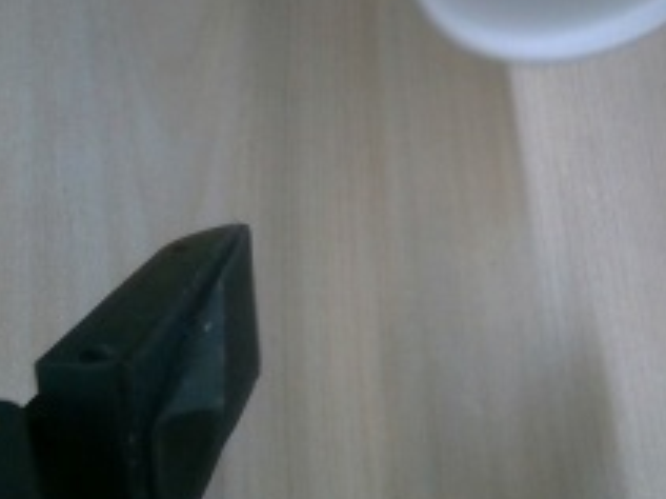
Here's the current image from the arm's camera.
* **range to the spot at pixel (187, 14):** 166 mm
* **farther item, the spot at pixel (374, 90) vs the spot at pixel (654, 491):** the spot at pixel (374, 90)
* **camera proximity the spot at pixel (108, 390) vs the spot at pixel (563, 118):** the spot at pixel (108, 390)
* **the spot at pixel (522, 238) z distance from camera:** 145 mm
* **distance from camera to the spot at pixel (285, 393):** 143 mm
